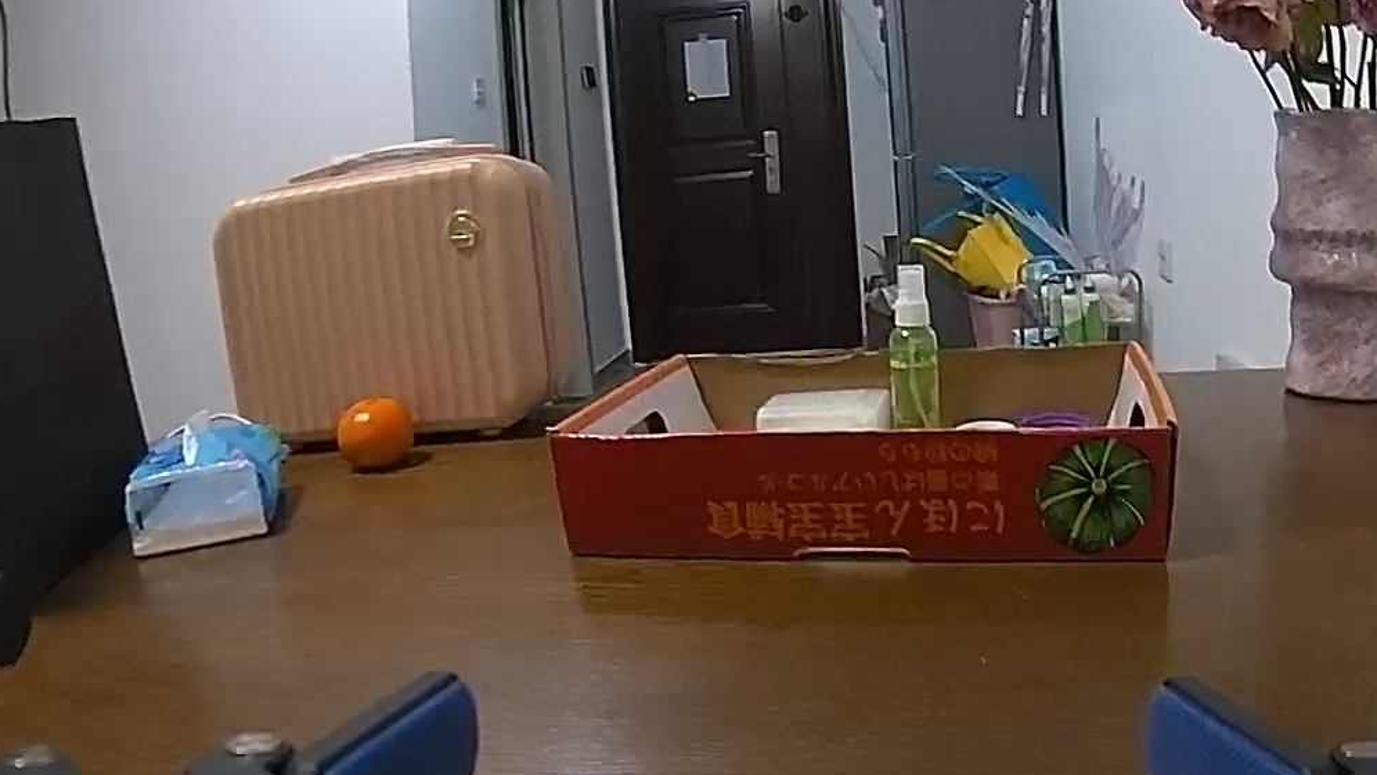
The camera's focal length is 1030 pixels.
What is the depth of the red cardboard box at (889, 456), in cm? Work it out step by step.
Physical size ≈ 32.1 cm
Opposite edges: (554, 462), (1175, 451)
Size in pixels = √((1175 - 554)² + (462 - 451)²) = 621 px
Depth = focal length · physical size / size in pixels = 1030 · 32.1 / 621 = 53.2 cm
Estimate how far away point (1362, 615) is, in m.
0.410
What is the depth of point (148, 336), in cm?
301.0
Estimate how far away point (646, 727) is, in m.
0.378
